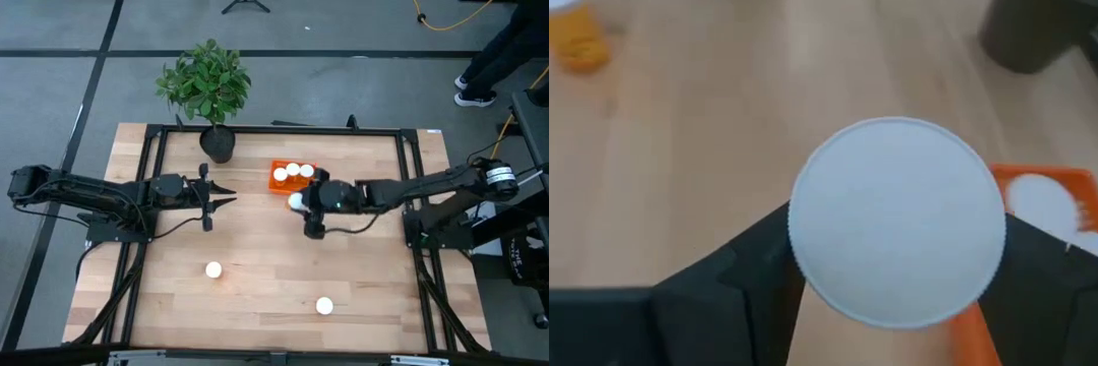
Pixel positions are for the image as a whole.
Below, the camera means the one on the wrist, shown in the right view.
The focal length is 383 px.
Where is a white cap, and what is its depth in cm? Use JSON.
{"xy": [895, 221], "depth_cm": 8.0}
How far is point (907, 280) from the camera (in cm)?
7.8
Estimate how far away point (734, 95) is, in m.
0.32
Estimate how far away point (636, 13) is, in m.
0.35
